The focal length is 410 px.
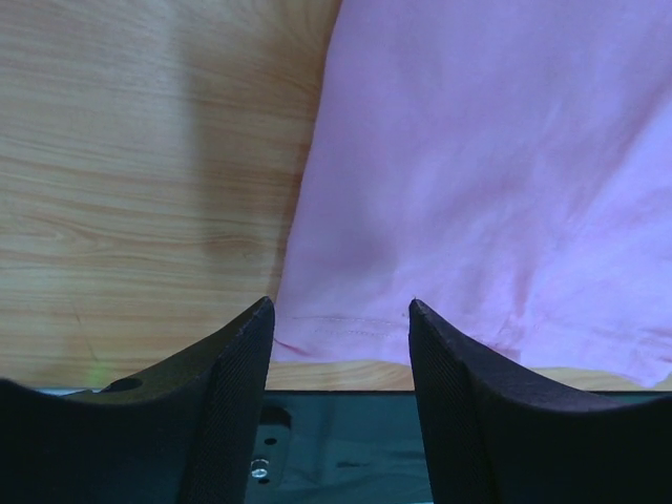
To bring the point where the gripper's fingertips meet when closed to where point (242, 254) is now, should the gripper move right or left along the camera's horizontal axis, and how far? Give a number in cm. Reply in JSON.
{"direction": "left", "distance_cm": 3.7}

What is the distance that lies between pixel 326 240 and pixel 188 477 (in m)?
0.098

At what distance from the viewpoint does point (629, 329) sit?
0.213 meters

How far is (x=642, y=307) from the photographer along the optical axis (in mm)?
203

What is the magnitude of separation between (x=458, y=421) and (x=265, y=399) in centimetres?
13.9

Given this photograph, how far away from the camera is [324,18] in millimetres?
112

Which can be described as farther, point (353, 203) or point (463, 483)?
point (353, 203)

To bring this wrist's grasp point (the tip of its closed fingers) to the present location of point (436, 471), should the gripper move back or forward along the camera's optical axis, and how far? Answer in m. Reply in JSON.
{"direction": "back", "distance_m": 0.045}

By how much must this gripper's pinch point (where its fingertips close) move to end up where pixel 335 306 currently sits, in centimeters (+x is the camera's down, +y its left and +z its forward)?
(0.1, 0.2, 2.1)

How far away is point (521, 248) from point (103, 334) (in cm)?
17.6

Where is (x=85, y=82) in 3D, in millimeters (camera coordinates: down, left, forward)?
(-48, 72, 112)

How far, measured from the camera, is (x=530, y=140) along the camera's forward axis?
142mm

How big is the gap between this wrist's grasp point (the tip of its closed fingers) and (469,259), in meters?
0.061

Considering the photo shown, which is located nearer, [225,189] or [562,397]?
[562,397]

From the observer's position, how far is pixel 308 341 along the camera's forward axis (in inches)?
6.66

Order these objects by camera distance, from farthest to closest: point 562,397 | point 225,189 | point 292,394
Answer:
point 292,394, point 225,189, point 562,397

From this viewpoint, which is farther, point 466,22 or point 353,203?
point 353,203

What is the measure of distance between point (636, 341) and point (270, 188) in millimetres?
210

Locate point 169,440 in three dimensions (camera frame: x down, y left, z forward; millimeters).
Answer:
(28, 26, 60)

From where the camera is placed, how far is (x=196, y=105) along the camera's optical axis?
12.0cm

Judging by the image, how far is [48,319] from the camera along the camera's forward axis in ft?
0.517

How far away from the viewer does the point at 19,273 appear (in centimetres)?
14.4

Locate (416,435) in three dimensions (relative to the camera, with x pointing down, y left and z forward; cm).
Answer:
(10.6, -4.3, 23.9)

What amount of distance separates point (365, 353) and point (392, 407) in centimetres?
5.9

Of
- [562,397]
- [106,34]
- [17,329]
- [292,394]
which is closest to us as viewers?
[562,397]

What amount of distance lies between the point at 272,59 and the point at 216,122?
0.083ft

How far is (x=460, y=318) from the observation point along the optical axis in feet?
0.624
